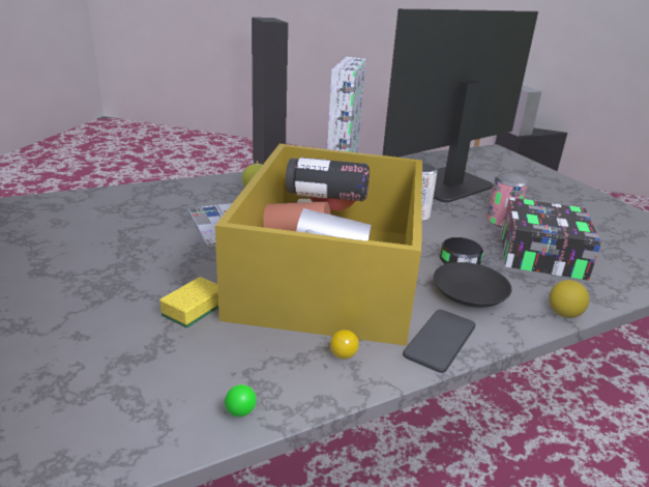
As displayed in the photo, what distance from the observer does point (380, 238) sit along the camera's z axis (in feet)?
3.79

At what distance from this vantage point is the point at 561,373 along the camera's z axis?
7.273 ft

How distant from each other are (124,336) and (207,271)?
0.691 ft

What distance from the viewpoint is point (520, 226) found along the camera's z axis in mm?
1051

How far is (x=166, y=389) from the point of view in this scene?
0.74 metres

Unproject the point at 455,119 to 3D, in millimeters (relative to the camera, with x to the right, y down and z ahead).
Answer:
(333, -313, 1353)

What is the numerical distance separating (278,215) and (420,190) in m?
0.26

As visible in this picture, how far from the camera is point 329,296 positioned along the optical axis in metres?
0.82

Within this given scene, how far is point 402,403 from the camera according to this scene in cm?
75.7

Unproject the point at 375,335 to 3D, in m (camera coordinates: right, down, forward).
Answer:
(0.080, 0.143, 0.843)

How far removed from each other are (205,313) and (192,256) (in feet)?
0.66

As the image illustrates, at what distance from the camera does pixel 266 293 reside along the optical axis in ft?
2.75

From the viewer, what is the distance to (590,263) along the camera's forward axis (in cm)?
103.2

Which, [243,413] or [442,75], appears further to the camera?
[442,75]

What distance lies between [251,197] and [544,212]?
24.41 inches

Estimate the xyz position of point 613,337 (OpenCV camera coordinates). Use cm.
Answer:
(135.7, 44.1, 245.7)

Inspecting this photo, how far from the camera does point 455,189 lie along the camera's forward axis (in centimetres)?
141.6

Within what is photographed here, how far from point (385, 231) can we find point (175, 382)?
0.59 meters

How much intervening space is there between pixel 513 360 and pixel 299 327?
34.4cm
